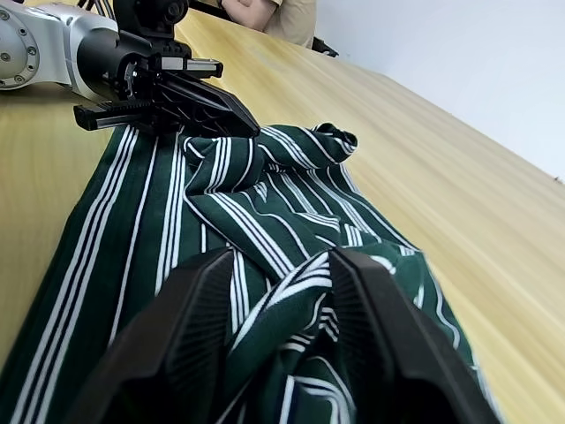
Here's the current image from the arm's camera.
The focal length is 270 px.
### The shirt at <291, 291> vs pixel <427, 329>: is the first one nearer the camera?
no

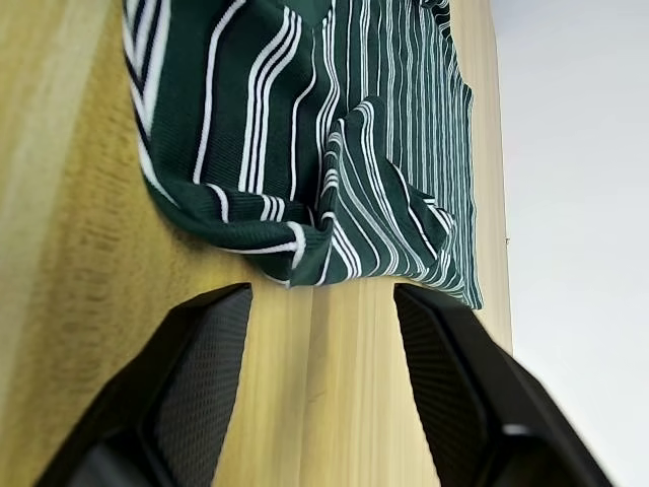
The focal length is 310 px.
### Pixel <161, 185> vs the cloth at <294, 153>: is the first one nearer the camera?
yes

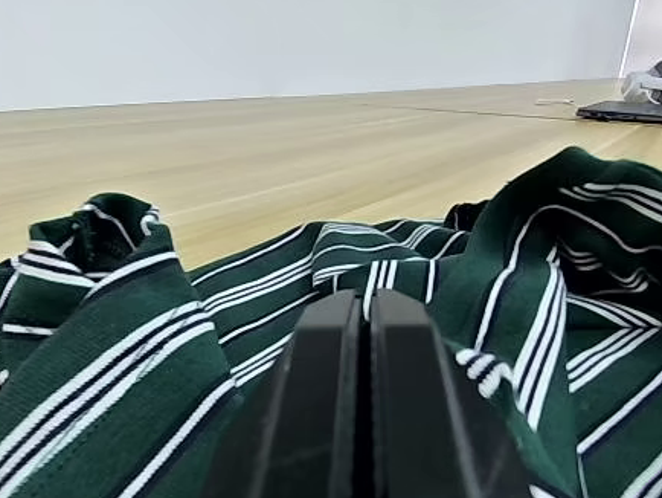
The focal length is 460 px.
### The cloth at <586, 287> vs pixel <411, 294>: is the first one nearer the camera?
no

